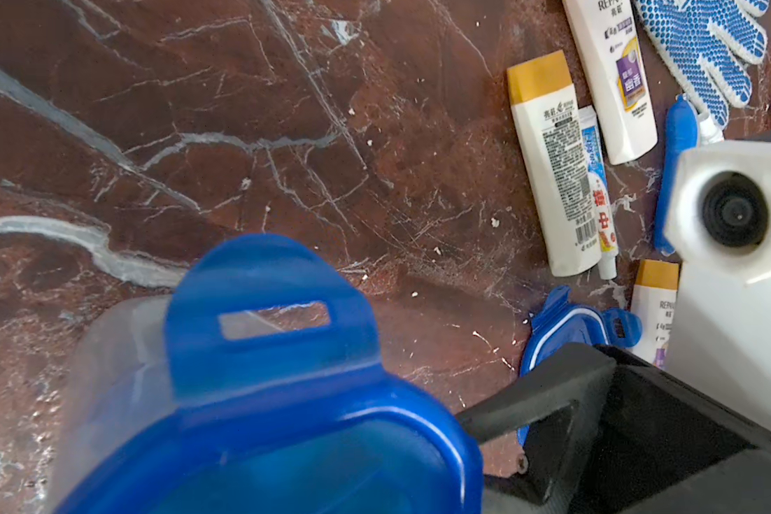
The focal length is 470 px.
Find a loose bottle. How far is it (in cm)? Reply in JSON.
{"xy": [606, 45], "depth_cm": 27.7}
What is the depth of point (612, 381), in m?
0.16
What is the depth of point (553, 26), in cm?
28.3
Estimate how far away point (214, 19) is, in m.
0.19
